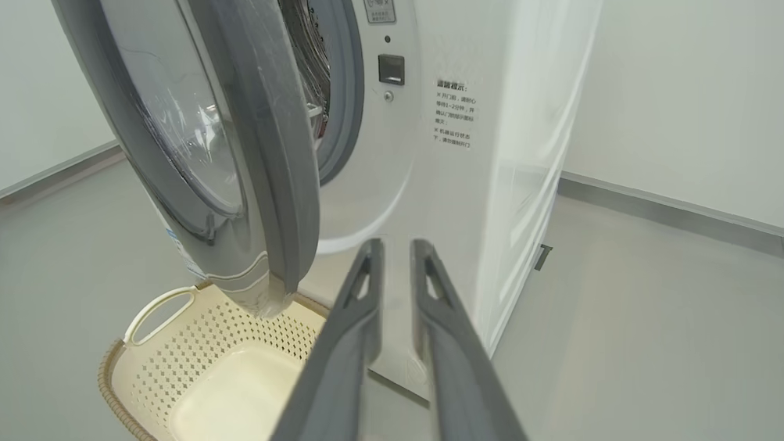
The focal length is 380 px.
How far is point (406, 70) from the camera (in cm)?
28.4
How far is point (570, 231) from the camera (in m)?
0.825
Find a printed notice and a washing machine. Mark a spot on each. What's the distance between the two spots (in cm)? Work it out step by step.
Printed notice: at (454, 101), depth ≈ 27.1 cm
Washing machine: at (405, 25), depth ≈ 26.6 cm
Offset in the image plane ≈ 6.2 cm
Depth offset = 27.1 - 26.6 = 0.5 cm
Straight-line distance = sqrt(offset in the image plane^2 + depth offset^2) = sqrt(6.2^2 + 0.5^2) = 6.2 cm
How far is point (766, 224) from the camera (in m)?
0.690
